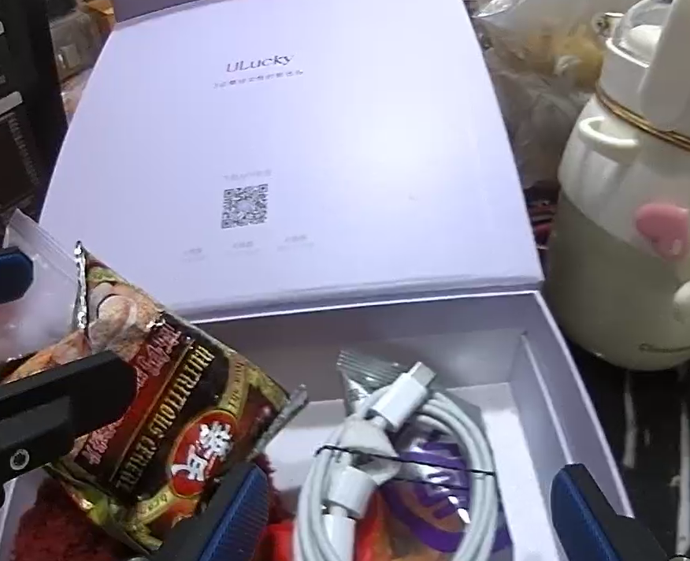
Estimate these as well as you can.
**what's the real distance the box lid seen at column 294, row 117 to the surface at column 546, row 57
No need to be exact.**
16 centimetres

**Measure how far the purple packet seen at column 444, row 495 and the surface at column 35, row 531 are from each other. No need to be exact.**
14 centimetres

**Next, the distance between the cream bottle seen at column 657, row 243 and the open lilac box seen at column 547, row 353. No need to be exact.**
6 centimetres

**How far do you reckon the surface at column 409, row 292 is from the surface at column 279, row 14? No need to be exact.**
19 centimetres

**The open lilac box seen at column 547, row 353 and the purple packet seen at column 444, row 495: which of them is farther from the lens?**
the open lilac box

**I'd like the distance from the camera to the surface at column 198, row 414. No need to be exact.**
13 centimetres

